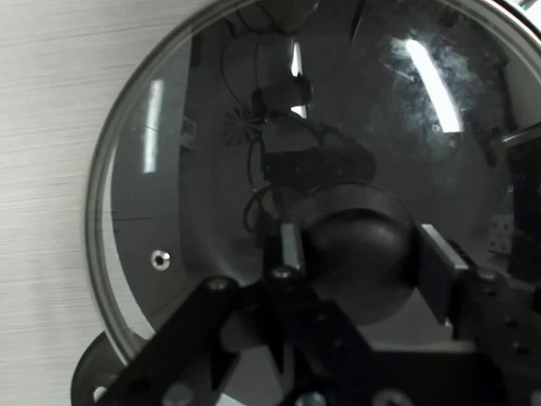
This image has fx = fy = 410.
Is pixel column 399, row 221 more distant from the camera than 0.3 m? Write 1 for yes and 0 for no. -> 0
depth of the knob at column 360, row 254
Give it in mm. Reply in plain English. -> The camera is separated from the knob at column 360, row 254 by 153 mm.
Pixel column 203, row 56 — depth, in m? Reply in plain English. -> In camera coordinates, pixel column 203, row 56 has a depth of 0.198 m.
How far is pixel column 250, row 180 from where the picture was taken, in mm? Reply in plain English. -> The camera sees pixel column 250, row 180 at a depth of 209 mm.
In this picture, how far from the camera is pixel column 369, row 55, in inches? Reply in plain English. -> From the lens, pixel column 369, row 55 is about 7.7 in away.
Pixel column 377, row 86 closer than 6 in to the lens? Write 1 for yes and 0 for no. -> 0
